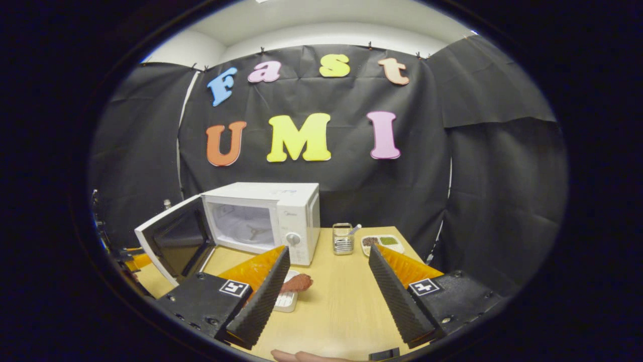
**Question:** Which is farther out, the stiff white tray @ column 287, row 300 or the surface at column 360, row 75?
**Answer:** The surface at column 360, row 75

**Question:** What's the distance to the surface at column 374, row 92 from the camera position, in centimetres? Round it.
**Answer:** 77 cm

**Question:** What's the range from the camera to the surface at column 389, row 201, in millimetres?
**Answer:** 839 mm

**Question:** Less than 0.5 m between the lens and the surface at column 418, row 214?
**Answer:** No

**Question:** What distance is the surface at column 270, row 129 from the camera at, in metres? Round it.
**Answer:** 0.85 m

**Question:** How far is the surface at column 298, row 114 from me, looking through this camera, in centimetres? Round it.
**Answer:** 83 cm

